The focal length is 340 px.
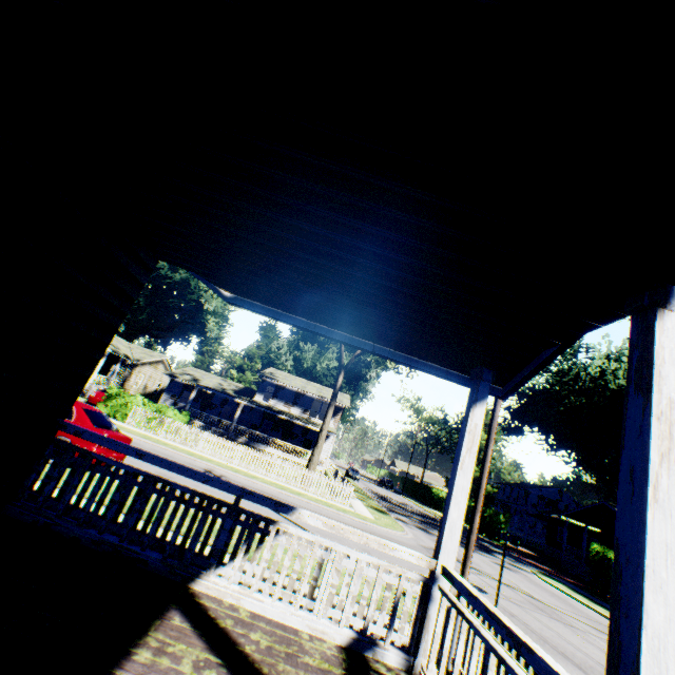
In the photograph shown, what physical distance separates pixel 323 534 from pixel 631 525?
40.3ft

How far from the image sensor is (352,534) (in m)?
3.93

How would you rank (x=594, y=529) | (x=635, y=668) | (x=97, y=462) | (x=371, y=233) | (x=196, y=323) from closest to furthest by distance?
(x=635, y=668)
(x=371, y=233)
(x=97, y=462)
(x=594, y=529)
(x=196, y=323)

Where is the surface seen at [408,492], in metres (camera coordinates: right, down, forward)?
(13.26, 28.77, 62.84)

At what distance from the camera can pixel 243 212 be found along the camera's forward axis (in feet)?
10.1

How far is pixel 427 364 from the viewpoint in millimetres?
5109

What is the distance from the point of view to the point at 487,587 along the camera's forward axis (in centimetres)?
1315

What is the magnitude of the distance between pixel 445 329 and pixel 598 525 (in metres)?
38.2

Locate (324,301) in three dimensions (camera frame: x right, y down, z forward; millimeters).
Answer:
(-168, -464, 4305)

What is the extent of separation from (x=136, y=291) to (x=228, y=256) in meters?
1.66

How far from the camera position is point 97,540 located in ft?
12.3

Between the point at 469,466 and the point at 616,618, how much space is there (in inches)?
96.7

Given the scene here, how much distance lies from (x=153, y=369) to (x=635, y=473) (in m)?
46.6

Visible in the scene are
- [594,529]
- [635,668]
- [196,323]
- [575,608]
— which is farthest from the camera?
[196,323]

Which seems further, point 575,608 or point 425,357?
point 575,608

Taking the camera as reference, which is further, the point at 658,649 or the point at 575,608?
the point at 575,608

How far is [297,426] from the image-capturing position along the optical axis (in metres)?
38.9

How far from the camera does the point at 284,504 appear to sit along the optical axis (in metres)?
3.97

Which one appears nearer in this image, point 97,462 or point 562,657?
point 97,462

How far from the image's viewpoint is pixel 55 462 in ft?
21.3

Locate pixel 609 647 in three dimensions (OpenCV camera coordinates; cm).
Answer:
(139, 159, 173)

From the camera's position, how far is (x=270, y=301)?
16.3ft

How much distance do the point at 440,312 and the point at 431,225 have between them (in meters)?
1.33
